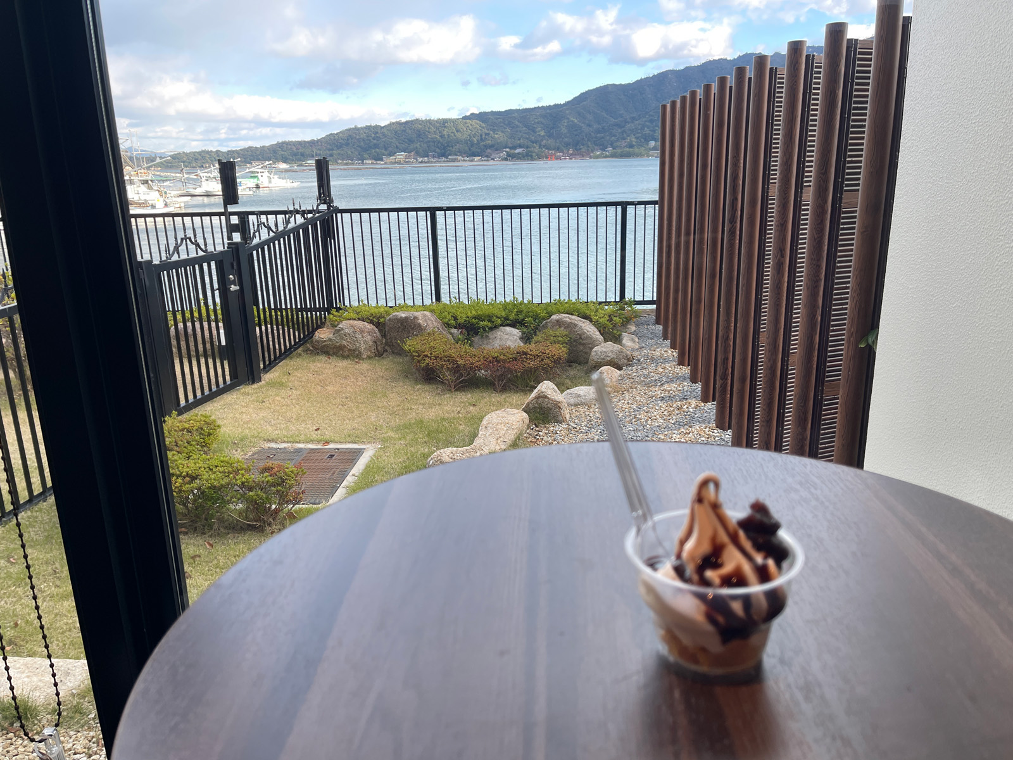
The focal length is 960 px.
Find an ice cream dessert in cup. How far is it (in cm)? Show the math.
Location: (715, 584)
Endpoints: (709, 472), (719, 679)
Size in the image = sqrt((719 - 709)**2 + (679 - 472)**2) = 207 px
Actual size ~ 10.9 cm
Distance = focal length * actual size / size in the image = 960 * 10.9 / 207 = 50.6 cm
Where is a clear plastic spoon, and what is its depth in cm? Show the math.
Location: (625, 463)
Endpoints: (592, 374), (666, 557)
Size in the image = sqrt((666 - 592)**2 + (557 - 374)**2) = 197 px
Actual size ~ 10.7 cm
Distance = focal length * actual size / size in the image = 960 * 10.7 / 197 = 52.1 cm
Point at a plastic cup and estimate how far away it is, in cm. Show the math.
Location: (709, 611)
Endpoints: (626, 544), (762, 652)
Size in the image = sqrt((762 - 626)**2 + (652 - 544)**2) = 174 px
Actual size ~ 9.1 cm
Distance = focal length * actual size / size in the image = 960 * 9.1 / 174 = 50.2 cm
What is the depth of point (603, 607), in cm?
56.3
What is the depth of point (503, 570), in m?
0.596
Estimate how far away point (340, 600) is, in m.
0.577
